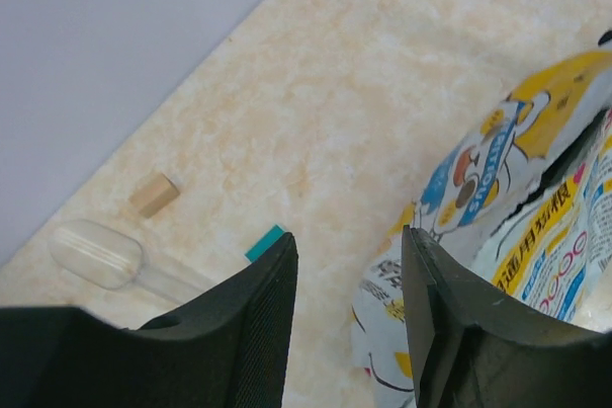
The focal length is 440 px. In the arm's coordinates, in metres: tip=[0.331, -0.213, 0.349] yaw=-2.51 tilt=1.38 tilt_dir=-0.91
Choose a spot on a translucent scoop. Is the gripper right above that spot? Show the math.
Translucent scoop: at (92, 250)
Where the gripper would land: (387, 316)
Offset right in the picture ≈ -0.331 m
Offset up in the picture ≈ 0.110 m
Picture right, in the arm's axes = (cos(yaw), sin(yaw)) = (cos(-2.51), sin(-2.51)) = (-0.807, -0.590)
Picture up, in the arm's axes = (-sin(yaw), cos(yaw)) = (0.590, -0.807)
Move = offset right · picture right + offset up · picture up = -0.331 · (-0.807, -0.590) + 0.110 · (0.590, -0.807) = (0.332, 0.107) m
Goal = tip + move = (0.331, -0.213) + (0.332, 0.107) = (0.663, -0.106) m
Distance to move = √(0.332² + 0.107²) = 0.349 m
Lined up (within 0.02 m)? 0.349 ≥ 0.02, so no
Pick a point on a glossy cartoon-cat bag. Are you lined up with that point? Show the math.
Glossy cartoon-cat bag: at (530, 202)
Where the gripper would land: (387, 316)
Offset right in the picture ≈ 0.079 m
Offset up in the picture ≈ 0.044 m
Picture right, in the arm's axes = (cos(yaw), sin(yaw)) = (cos(-2.51), sin(-2.51)) = (-0.807, -0.590)
Picture up, in the arm's axes = (-sin(yaw), cos(yaw)) = (0.590, -0.807)
Move = offset right · picture right + offset up · picture up = 0.079 · (-0.807, -0.590) + 0.044 · (0.590, -0.807) = (-0.038, -0.082) m
Goal = tip + move = (0.331, -0.213) + (-0.038, -0.082) = (0.293, -0.295) m
Distance to move = √((-0.038)² + (-0.082)²) = 0.090 m
Lined up (within 0.02 m)? 0.090 ≥ 0.02, so no
